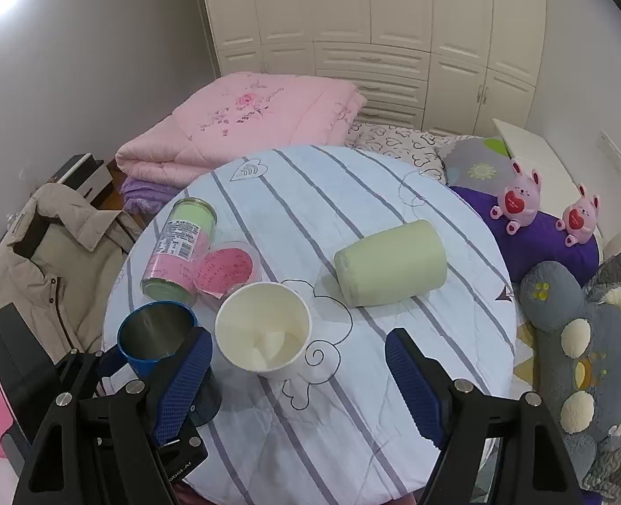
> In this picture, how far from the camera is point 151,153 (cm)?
Approximately 93.1 cm
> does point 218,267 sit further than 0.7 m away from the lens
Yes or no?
No
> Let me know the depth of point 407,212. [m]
Approximately 0.376 m
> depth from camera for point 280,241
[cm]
Approximately 35.5 cm
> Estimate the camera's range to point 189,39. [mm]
Approximately 2289 mm
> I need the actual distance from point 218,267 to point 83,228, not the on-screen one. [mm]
Approximately 506 mm
